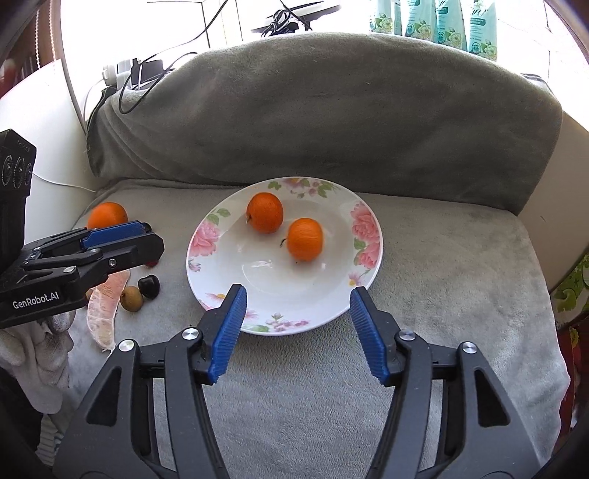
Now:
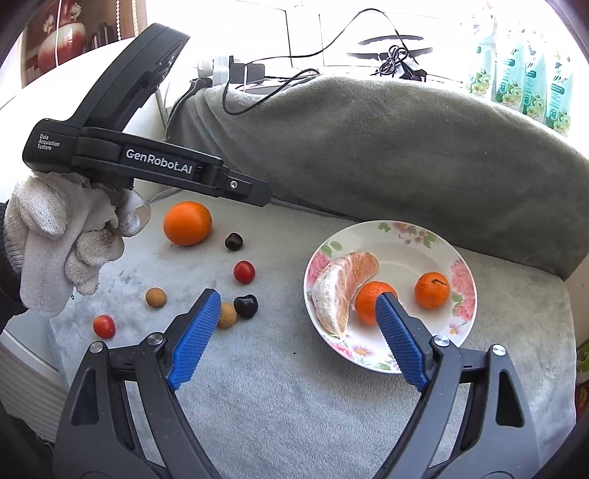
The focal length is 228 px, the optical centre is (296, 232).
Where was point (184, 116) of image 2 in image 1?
[99, 124]
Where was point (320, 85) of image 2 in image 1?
[190, 65]
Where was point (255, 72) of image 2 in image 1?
[153, 69]
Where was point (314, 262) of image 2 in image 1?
[199, 231]
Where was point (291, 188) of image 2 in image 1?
[191, 169]
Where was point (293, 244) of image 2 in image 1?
[194, 221]
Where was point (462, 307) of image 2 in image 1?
[365, 254]
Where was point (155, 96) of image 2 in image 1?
[75, 111]
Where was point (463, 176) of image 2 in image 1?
[350, 114]
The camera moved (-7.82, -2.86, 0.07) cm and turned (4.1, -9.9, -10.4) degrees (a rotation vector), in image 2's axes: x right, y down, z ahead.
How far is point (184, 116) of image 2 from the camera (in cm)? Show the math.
Same point in image 1: (99, 124)
Lens distortion: too large to triangulate
Estimated depth: about 36.0 cm
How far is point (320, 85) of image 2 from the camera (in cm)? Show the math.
Same point in image 1: (190, 65)
Lens distortion: too large to triangulate
Estimated depth: about 21.2 cm
